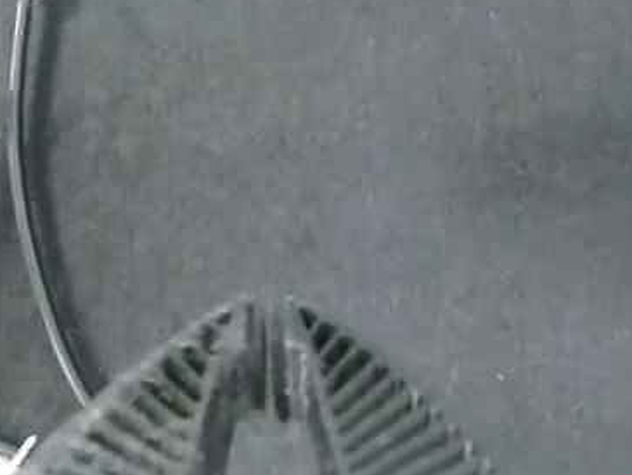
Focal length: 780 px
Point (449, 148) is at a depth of 19 cm.
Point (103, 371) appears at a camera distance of 20 cm.
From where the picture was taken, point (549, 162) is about 19 cm away.
